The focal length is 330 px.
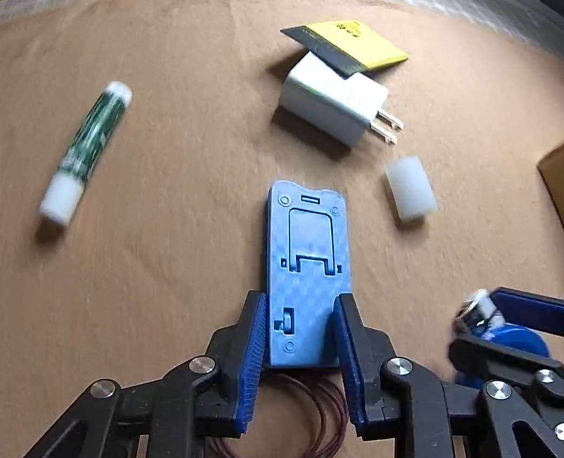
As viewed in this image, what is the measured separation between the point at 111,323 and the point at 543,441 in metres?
0.143

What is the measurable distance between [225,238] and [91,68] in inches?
5.07

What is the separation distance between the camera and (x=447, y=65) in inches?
8.78

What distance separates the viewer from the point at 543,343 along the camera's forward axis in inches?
4.54

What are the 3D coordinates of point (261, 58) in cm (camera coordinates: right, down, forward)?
(-1.3, -10.0, 17.8)

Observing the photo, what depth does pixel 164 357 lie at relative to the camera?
0.116 meters

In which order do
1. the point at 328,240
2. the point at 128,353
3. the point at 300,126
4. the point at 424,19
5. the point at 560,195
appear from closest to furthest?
the point at 128,353 < the point at 328,240 < the point at 300,126 < the point at 560,195 < the point at 424,19

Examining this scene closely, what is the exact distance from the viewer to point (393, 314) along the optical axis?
142 millimetres

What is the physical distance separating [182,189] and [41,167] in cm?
7.5

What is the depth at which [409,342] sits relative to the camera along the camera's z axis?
0.454 ft

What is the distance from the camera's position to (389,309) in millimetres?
142

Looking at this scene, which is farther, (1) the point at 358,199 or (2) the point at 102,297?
(1) the point at 358,199

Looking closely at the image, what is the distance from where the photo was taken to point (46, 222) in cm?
12.2

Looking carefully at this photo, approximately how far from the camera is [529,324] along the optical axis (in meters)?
0.132

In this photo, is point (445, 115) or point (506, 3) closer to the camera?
point (445, 115)

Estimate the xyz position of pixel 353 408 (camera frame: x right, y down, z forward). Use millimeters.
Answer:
(18, 47, 76)

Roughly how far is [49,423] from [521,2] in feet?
2.740

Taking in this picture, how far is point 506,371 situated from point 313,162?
0.426ft

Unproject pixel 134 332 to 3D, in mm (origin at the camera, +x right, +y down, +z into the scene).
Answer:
(-58, 41, 117)

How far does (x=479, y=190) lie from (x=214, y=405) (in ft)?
0.620

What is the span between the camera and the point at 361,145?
17.0cm

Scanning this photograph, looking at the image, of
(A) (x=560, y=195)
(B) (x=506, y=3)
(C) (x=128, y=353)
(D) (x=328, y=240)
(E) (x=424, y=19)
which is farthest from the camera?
(B) (x=506, y=3)

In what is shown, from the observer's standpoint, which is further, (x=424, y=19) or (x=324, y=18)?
(x=424, y=19)
